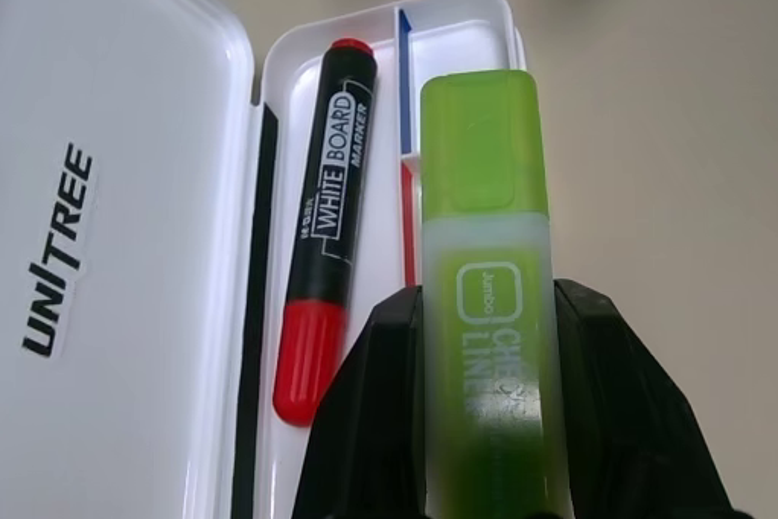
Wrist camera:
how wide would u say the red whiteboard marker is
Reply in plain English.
A gripper closing on the red whiteboard marker needs an opening of about 1.7cm.
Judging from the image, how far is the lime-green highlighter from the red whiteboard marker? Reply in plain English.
The segment joining the lime-green highlighter and the red whiteboard marker has a length of 7.9cm.
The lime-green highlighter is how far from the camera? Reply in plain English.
Along the camera's viewing axis, the lime-green highlighter is 10.6cm out.
